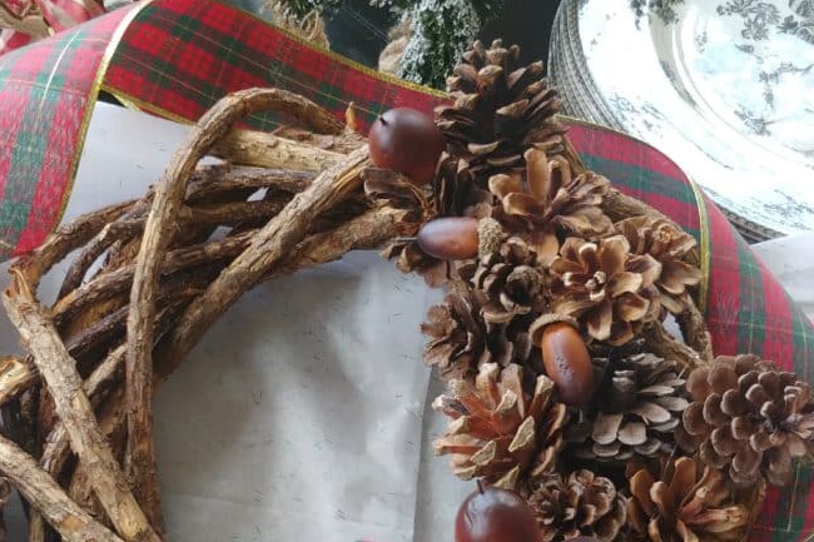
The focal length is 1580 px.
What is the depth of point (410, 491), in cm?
71.4
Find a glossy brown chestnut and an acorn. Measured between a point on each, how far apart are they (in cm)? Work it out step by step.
Glossy brown chestnut: at (499, 538), depth ≈ 55.5 cm
Acorn: at (567, 362), depth ≈ 59.0 cm
Gap in the image plane ≈ 6.8 cm
Depth gap = 59.0 − 55.5 = 3.5 cm
Total distance = √(gap in the image plane² + depth gap²) = √(6.8² + 3.5²) = 7.6 cm
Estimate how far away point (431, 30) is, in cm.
86.6
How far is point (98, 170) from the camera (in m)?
0.78
